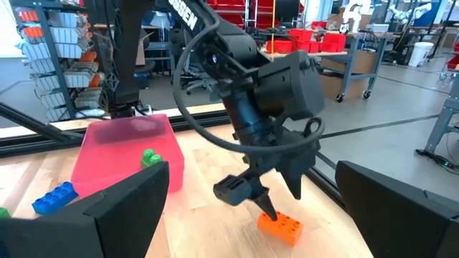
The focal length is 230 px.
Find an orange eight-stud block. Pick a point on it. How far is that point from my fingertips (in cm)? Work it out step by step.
Where the fingertips would meet: at (253, 170), depth: about 10.9 cm
Orange eight-stud block: at (281, 223), depth: about 35.3 cm
Ahead = object depth - fingertip depth = 35.3 - 10.9 = 24.4 cm
Right of the fingertips: about 6.6 cm
Down from the fingertips: about 12.4 cm
Straight-line distance = sqrt(ahead^2 + right^2 + down^2) = sqrt(24.4^2 + 6.6^2 + 12.4^2) = 28.2 cm
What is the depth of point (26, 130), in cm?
61.5
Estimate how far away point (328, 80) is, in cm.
343.1
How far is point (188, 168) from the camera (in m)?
0.508
